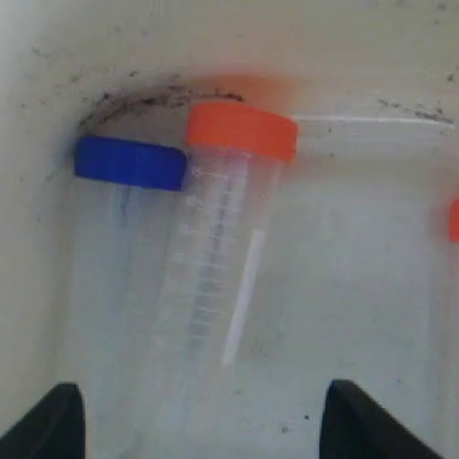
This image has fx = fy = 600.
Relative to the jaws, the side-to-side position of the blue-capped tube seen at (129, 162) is 0.9 inches to the left.
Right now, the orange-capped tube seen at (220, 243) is 3.6 inches from the gripper tips.
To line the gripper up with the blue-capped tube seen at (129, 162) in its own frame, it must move 1.5 inches up.
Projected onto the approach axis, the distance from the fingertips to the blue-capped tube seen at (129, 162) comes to 3.2 inches.
